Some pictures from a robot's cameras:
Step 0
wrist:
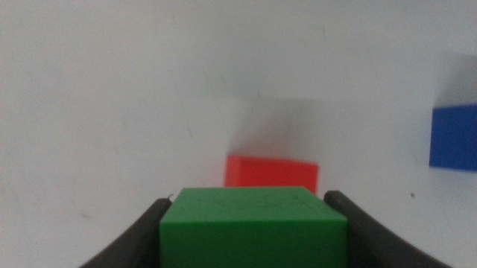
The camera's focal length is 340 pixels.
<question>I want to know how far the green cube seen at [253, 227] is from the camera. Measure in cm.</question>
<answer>8.7 cm</answer>
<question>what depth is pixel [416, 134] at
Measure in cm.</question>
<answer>27.0 cm</answer>
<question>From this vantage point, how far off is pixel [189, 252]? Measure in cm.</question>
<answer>8.6 cm</answer>
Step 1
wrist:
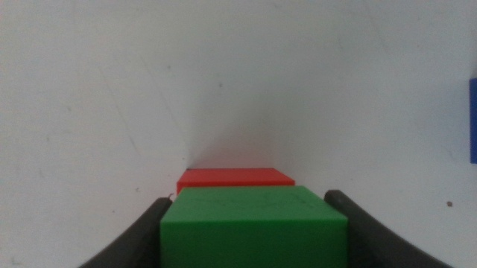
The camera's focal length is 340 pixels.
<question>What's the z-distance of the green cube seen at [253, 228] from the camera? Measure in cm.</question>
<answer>8.9 cm</answer>
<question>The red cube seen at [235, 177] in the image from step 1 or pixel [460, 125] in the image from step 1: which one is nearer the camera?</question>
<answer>The red cube seen at [235, 177] in the image from step 1</answer>
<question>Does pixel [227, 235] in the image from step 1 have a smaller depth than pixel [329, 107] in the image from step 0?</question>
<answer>Yes</answer>
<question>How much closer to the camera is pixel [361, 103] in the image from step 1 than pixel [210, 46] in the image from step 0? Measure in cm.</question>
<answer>5.2 cm</answer>
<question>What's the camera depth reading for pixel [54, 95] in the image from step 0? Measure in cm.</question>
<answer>22.6 cm</answer>
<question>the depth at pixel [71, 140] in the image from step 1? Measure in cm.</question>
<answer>18.4 cm</answer>
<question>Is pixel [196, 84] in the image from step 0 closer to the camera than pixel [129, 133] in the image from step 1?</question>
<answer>No</answer>
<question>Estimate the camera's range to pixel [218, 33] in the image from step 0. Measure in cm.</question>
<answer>24.6 cm</answer>
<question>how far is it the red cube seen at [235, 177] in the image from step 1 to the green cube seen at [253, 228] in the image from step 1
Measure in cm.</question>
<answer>8.1 cm</answer>
